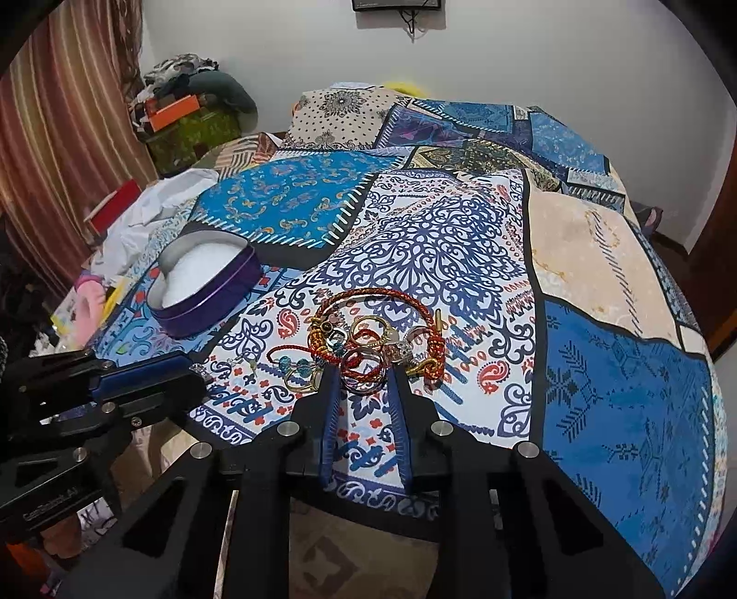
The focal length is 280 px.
<question>Along the camera's depth axis, how much farther is the white cloth near (x=152, y=217) than the spot at pixel (x=389, y=363) in centimeters? No need to be exact.</question>
<answer>47 cm</answer>
<question>How far into the scene is the spot at pixel (x=457, y=114), counting from the camera in centimeters? No need to be exact.</question>
<answer>56 cm</answer>
<question>i need the depth for the spot at pixel (x=510, y=443)
[centimeters] No need to be exact.</question>
<answer>9 cm</answer>
